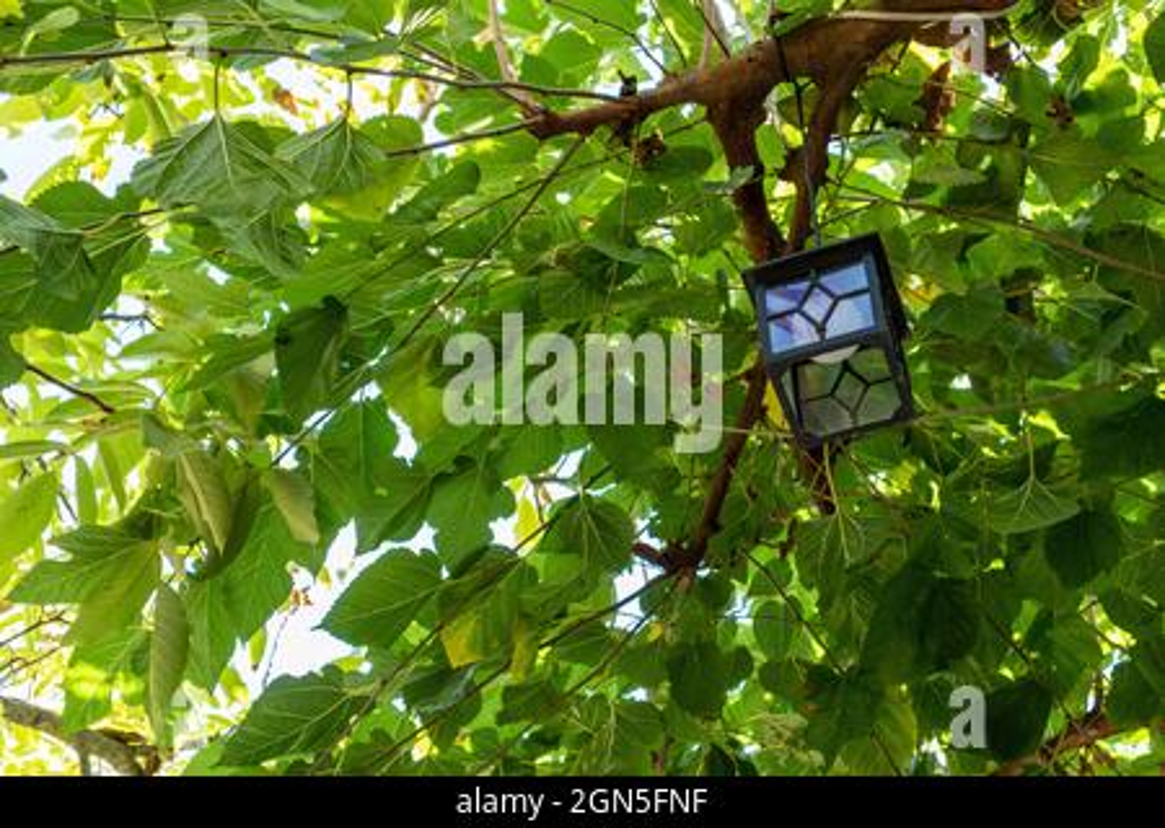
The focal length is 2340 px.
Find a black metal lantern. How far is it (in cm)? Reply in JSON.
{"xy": [834, 340], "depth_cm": 244.1}
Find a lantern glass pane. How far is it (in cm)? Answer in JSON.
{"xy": [845, 394], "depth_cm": 253.6}
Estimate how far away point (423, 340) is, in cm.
266.4
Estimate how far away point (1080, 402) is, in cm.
278.3
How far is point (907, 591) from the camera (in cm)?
276.7
